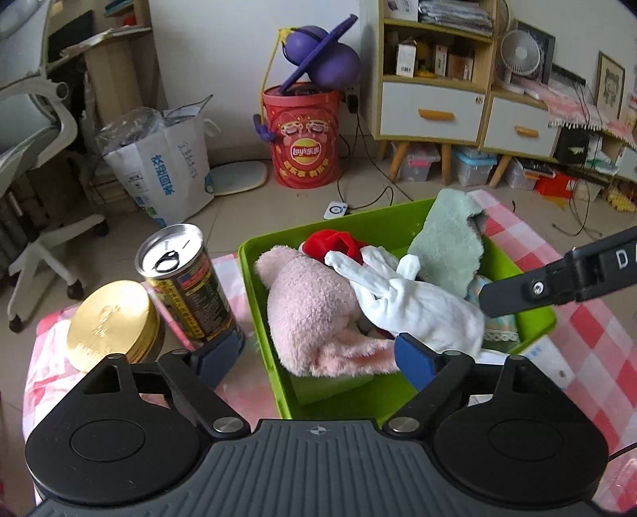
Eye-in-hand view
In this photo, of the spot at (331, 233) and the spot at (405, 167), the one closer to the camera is the spot at (331, 233).
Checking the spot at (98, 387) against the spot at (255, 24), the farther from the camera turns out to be the spot at (255, 24).
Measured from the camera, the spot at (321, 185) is 103.2 cm away.
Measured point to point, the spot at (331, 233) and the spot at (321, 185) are 80.8 cm apart.
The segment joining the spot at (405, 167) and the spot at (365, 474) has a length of 108.3 cm.
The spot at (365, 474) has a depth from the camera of 4.6 cm.
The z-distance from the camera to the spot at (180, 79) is 90.5 cm.
